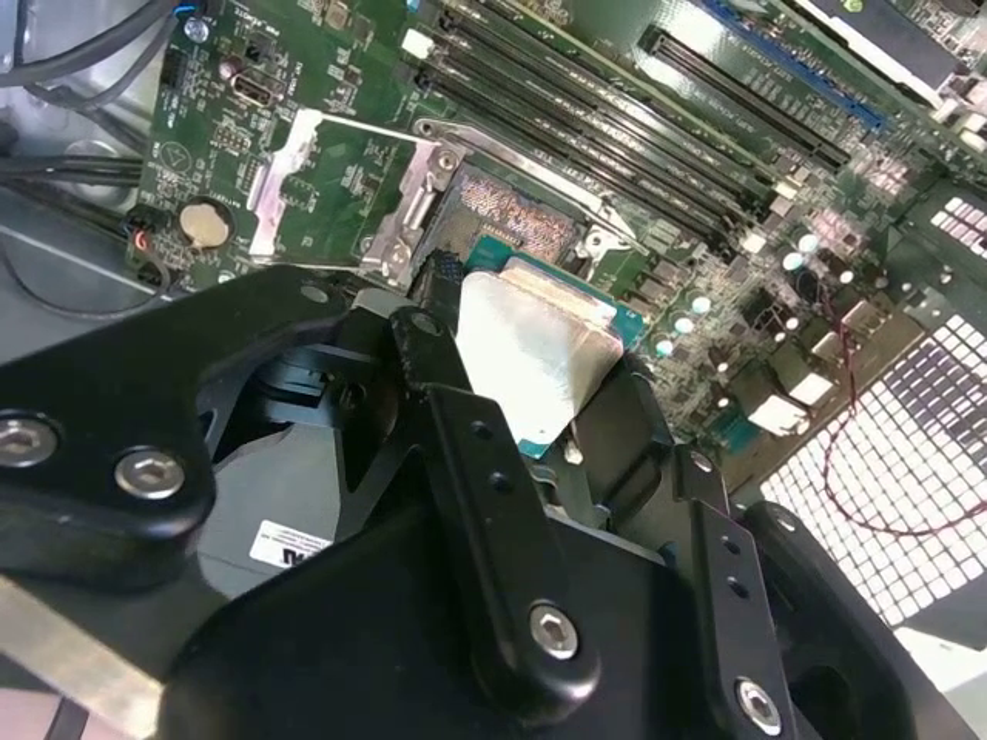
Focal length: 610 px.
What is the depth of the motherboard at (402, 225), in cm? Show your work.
Physical span ≈ 31.6 cm
Endpoints: (134, 225), (899, 225)
Apparent span = 899 - 134 = 765 px
Depth = focal length · physical span / apparent span = 610 · 31.6 / 765 = 25.2 cm
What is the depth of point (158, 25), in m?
0.23
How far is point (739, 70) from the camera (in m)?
0.22
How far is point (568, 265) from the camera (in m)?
0.27
